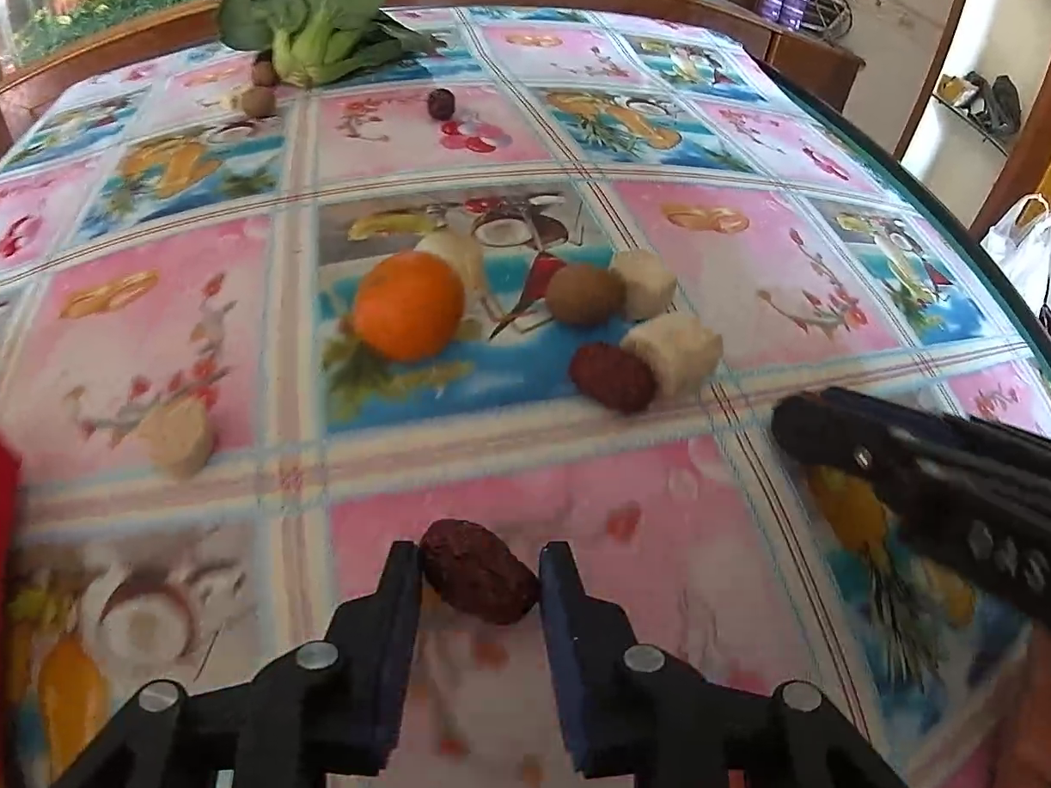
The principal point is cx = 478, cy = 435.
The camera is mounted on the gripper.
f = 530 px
With the camera at the origin and axes x forward, y left, z up, what are the coordinates of the dark red date in cm? -> (10.9, -0.2, -3.4)
If the camera's axes are x forward, y left, z up, what are the coordinates of the kiwi relative to the camera, in cm? -> (16.6, -3.5, 4.3)
in camera coordinates (x forward, y left, z up), what is the position of the lone pale chunk? use cm. -> (13.5, 8.4, -0.3)
